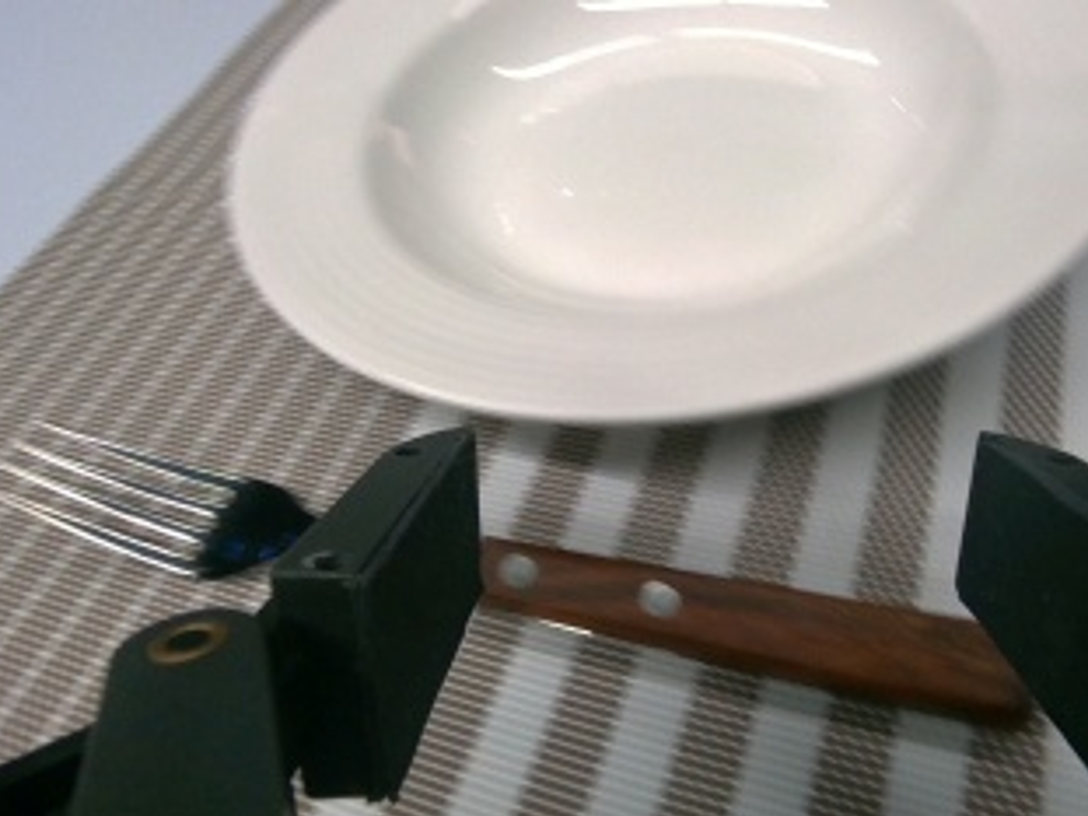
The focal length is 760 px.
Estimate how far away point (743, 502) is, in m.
0.153
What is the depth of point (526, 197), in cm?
20.5
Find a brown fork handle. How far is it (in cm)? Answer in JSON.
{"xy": [897, 656], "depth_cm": 12.6}
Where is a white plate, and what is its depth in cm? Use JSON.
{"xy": [606, 211], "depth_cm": 19.8}
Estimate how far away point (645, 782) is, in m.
0.127
